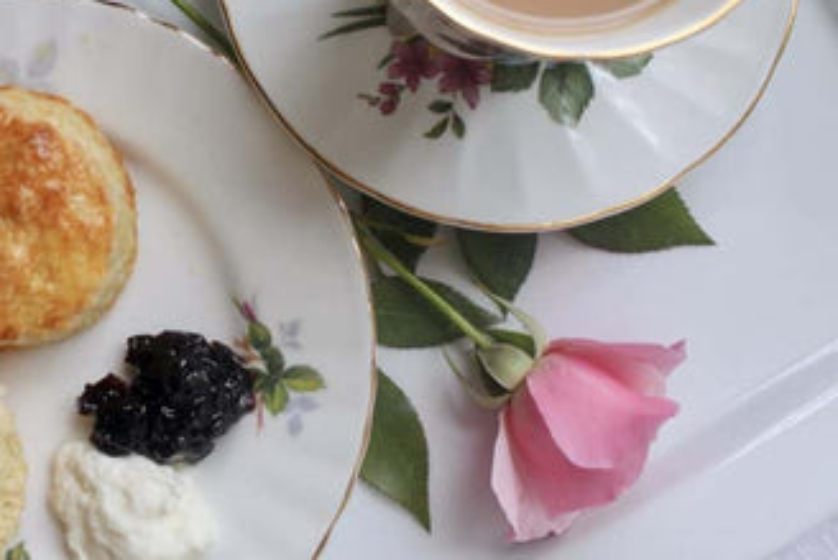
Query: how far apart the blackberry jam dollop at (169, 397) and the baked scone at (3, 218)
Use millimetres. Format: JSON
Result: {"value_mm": 59}
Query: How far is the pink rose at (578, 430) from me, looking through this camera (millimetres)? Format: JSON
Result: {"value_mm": 476}
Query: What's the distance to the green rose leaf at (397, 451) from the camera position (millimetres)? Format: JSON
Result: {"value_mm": 504}
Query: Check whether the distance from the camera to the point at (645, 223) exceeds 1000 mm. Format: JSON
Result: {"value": false}
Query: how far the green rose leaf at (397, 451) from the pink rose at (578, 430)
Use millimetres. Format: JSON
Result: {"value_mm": 50}
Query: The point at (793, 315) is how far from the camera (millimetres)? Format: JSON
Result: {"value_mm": 510}
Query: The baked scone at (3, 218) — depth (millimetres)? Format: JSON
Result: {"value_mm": 483}
